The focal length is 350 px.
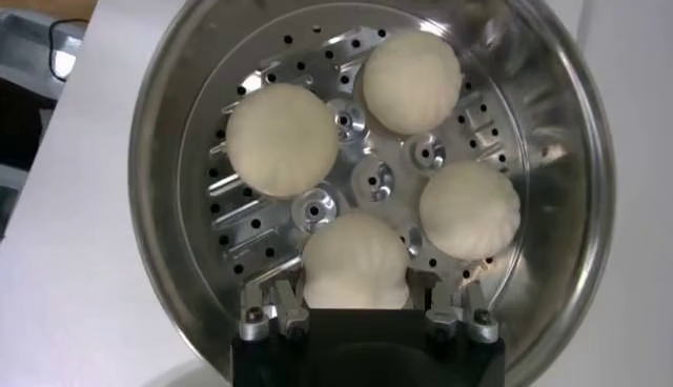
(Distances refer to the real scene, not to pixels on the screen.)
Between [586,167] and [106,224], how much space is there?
0.432 meters

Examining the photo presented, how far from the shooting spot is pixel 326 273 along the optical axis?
9.29 inches

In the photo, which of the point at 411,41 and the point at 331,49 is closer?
the point at 411,41

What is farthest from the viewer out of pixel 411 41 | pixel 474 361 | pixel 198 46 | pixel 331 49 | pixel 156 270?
pixel 331 49

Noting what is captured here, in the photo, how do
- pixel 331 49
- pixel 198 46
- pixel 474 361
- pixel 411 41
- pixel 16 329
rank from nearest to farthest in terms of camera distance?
pixel 474 361
pixel 198 46
pixel 411 41
pixel 331 49
pixel 16 329

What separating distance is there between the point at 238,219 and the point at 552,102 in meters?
0.238

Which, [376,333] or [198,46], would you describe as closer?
[376,333]

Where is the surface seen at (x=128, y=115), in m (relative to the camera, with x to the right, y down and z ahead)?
(-0.231, -0.087, 0.373)

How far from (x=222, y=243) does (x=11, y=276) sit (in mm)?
263

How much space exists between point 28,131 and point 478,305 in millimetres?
957

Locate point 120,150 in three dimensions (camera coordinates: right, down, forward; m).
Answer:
(-0.237, -0.048, 0.369)

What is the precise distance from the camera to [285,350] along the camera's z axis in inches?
5.36

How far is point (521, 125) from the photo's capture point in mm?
276

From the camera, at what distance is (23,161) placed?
29.35 inches

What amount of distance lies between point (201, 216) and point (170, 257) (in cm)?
5.7

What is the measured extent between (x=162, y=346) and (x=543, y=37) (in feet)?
1.435

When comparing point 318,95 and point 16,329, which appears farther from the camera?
point 16,329

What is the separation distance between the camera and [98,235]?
1.171 feet

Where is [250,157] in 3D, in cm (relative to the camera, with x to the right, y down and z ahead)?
(-5.7, -2.4, 22.0)

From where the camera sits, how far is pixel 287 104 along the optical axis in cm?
22.5

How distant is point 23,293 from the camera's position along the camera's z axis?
1.116 ft

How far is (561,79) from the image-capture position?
23.0 cm

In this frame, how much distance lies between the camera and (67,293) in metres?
0.347
